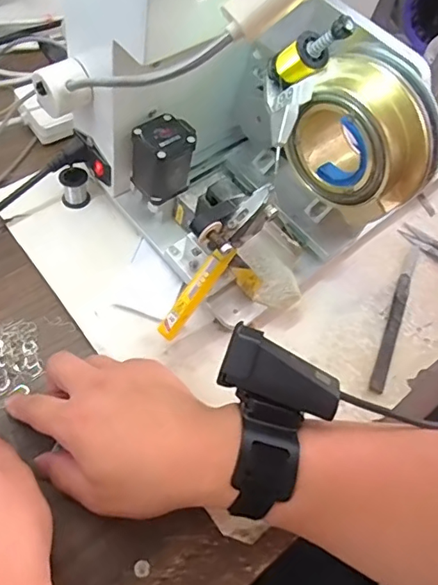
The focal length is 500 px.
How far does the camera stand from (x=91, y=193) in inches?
19.40

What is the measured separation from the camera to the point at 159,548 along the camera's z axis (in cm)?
36.4

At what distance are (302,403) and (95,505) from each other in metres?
0.145

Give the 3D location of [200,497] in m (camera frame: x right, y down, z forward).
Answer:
(-0.012, 0.122, 0.314)

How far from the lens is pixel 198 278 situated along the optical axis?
0.380 meters

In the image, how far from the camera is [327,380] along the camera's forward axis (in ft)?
1.084

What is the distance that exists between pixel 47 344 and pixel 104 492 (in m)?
0.145

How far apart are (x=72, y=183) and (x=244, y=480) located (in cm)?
30.8

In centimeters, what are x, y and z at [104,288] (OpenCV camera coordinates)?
(-10.2, -0.4, 44.3)

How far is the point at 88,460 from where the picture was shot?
12.60 inches

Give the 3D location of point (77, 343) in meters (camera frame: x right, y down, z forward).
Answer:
(-0.119, 0.042, 0.420)

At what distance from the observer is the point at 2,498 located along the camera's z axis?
28.6 cm

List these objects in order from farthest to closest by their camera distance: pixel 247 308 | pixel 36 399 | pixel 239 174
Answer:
1. pixel 239 174
2. pixel 247 308
3. pixel 36 399

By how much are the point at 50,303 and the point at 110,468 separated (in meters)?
0.173

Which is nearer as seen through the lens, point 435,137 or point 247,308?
point 435,137

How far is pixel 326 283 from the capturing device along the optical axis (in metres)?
0.498

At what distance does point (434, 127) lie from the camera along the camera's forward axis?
340 mm

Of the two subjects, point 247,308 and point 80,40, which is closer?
point 80,40

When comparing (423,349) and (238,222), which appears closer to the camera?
(238,222)

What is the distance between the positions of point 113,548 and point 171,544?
4.0cm

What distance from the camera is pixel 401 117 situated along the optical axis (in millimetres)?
338

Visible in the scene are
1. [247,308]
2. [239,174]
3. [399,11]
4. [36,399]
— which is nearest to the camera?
[36,399]

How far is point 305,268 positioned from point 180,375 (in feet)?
0.515
